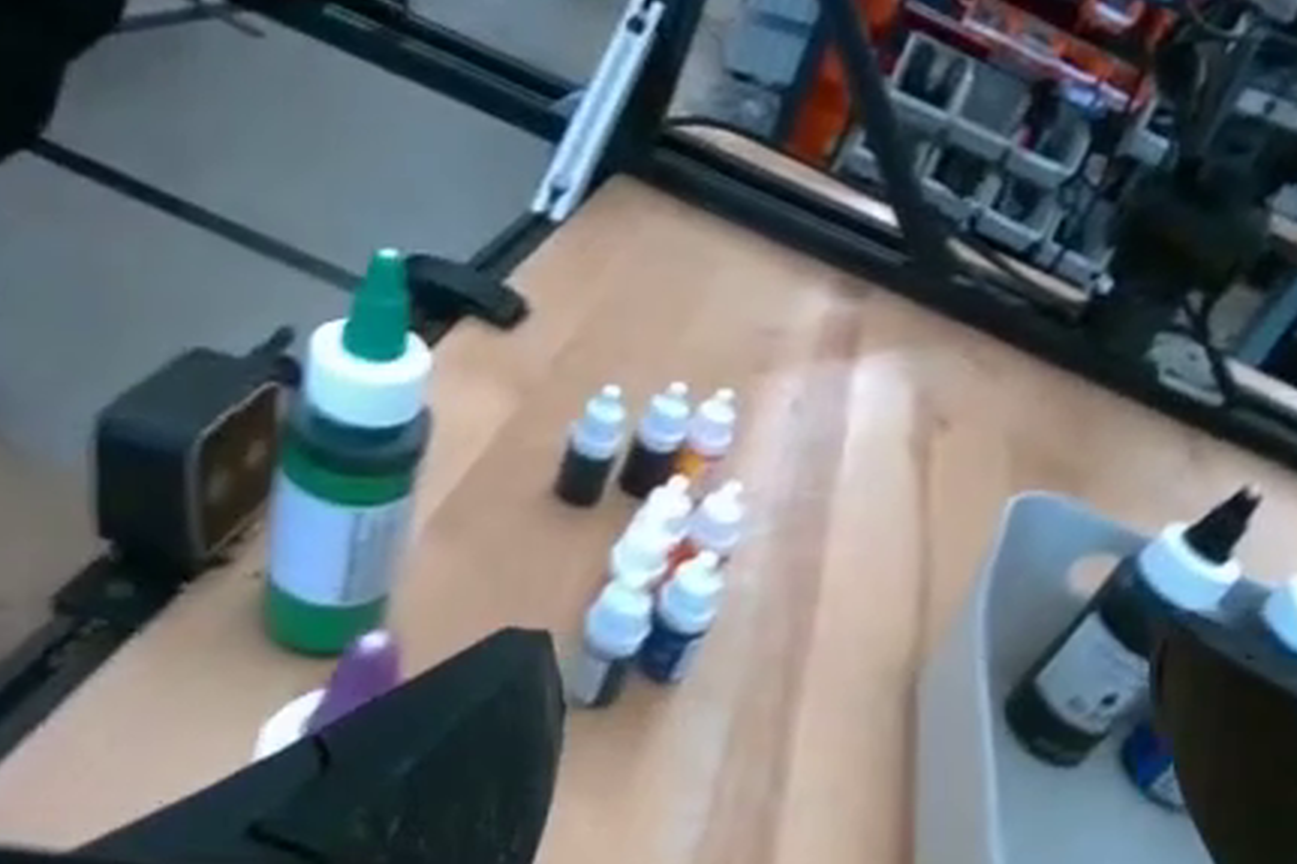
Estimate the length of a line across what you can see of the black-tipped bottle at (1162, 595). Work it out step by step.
Real span ≈ 11.8 cm
Endpoints: (1029, 750), (1254, 491)
Span in the image = √((1254 − 1029)² + (750 − 491)²) = 343 px
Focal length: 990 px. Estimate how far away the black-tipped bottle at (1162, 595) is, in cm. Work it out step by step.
Distance from the camera = focal length × real span ÷ span in the image = 990 × 11.8 ÷ 343 = 34.1 cm
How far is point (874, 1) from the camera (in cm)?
222.5
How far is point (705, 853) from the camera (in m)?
0.274
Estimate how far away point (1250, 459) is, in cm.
66.9
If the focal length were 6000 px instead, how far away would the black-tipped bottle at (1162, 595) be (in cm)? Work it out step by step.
Distance from the camera = focal length × real span ÷ span in the image = 6000 × 11.8 ÷ 343 = 206.4 cm
